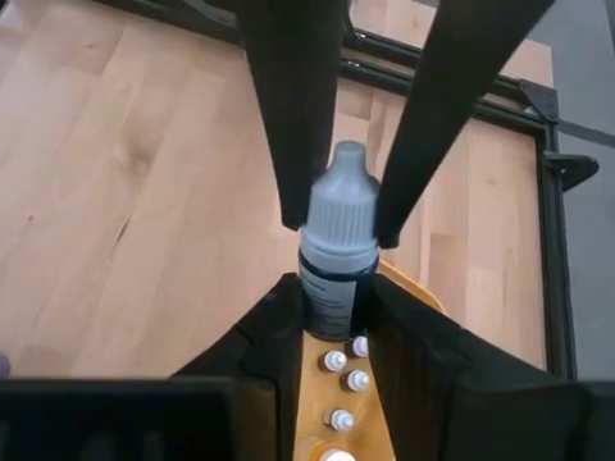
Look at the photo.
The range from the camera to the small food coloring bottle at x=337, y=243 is 9 centimetres.
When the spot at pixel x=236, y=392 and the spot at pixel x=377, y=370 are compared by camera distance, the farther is the spot at pixel x=377, y=370.
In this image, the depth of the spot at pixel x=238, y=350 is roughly 6 centimetres.
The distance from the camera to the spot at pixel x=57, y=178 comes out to 42 centimetres.
